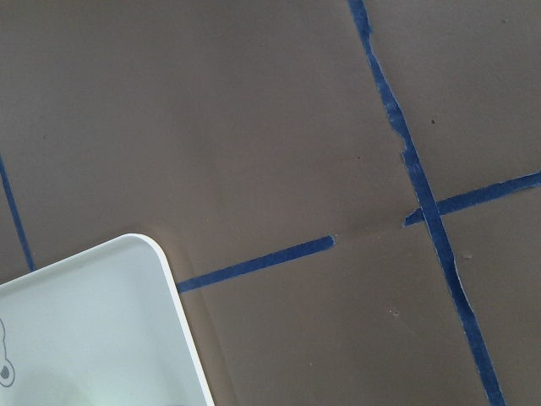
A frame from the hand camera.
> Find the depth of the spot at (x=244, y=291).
32.9cm, roughly.
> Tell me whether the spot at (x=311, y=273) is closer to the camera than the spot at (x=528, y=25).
No
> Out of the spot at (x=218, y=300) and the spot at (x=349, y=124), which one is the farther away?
The spot at (x=218, y=300).
